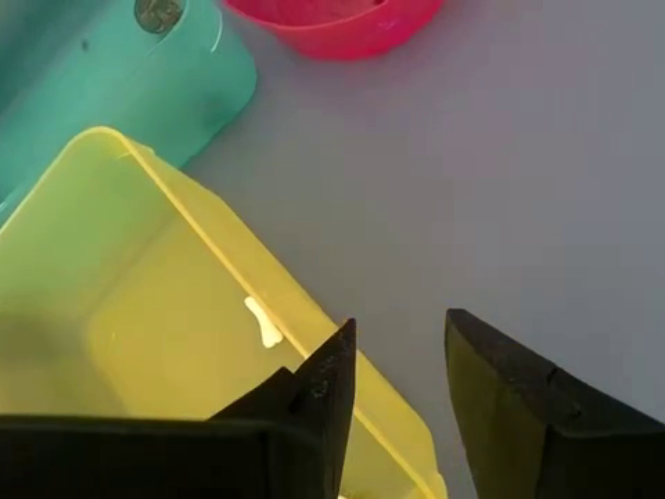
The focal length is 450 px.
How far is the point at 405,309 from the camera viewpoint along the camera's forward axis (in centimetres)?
19.0

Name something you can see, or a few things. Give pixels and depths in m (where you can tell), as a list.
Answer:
- white trinket [263, 322]
- yellow bin [110, 293]: 0.233 m

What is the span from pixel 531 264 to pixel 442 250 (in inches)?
1.39

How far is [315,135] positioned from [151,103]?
0.231 feet

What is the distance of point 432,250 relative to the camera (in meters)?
0.188

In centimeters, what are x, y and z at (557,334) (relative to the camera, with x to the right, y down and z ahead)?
(8.7, 3.3, 17.0)

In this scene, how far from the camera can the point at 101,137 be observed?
0.166 metres

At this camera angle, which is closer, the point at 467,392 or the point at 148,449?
the point at 148,449

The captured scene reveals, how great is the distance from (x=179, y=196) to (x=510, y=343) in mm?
121

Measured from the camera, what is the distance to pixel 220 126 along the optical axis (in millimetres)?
224

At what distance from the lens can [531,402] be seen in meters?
0.063

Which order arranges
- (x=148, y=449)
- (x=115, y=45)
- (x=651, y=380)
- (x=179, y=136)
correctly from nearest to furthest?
(x=148, y=449) < (x=651, y=380) < (x=179, y=136) < (x=115, y=45)

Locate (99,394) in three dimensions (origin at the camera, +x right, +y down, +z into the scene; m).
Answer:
(-0.116, 0.072, 0.224)

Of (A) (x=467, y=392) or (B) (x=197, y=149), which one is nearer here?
(A) (x=467, y=392)

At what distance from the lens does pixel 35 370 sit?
0.213 meters

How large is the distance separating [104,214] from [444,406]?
6.57 inches

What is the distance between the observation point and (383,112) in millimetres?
201

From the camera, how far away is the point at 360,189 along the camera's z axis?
20.1cm
